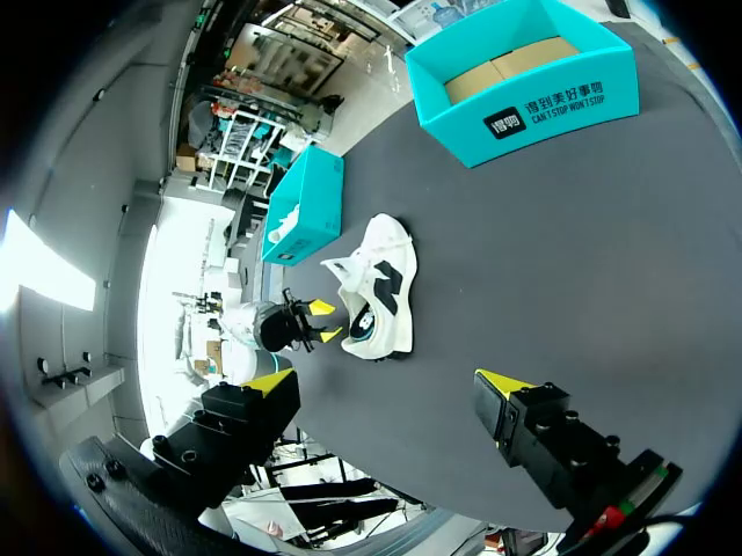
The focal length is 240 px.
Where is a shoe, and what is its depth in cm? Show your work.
Location: (377, 275)
Endpoints: (340, 296), (412, 278)
Size in pixels = sqrt((412 - 340)**2 + (296 - 278)**2) = 74 px
Actual size ~ 13.8 cm
Distance = focal length * actual size / size in pixels = 240 * 13.8 / 74 = 44.8 cm
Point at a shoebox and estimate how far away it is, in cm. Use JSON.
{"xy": [310, 185], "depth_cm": 63.6}
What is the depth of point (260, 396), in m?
0.071
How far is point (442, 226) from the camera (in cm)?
43.0
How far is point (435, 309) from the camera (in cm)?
42.1
